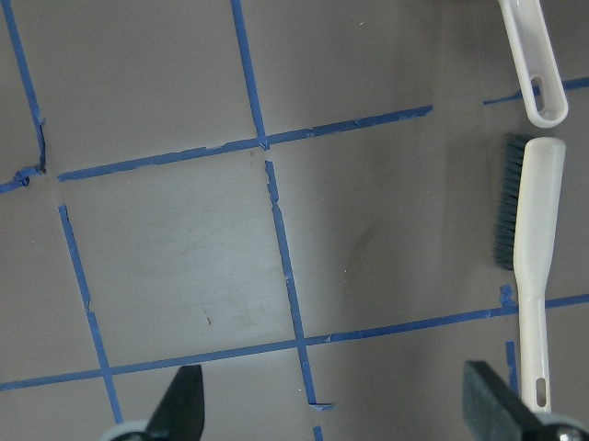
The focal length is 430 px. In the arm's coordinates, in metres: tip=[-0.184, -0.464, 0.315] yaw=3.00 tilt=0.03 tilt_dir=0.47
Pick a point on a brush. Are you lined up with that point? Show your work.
Brush: at (533, 277)
Going straight down, the gripper lands at: (317, 235)
Gap right in the picture ≈ 0.213 m
Gap up in the picture ≈ -0.036 m
Picture right, in the arm's axes = (cos(yaw), sin(yaw)) = (cos(3.00), sin(3.00)) = (-0.990, 0.141)
Picture up, in the arm's axes = (-sin(yaw), cos(yaw)) = (-0.141, -0.990)
Move = gap right · picture right + gap up · picture up = 0.213 · (-0.990, 0.141) + (-0.036) · (-0.141, -0.990) = (-0.206, 0.066) m
Goal = tip + move = (-0.184, -0.464) + (-0.206, 0.066) = (-0.390, -0.398) m
Distance to move = √((-0.206)² + 0.066²) = 0.216 m
Lined up (within 0.02 m)? 0.216 ≥ 0.02, so no
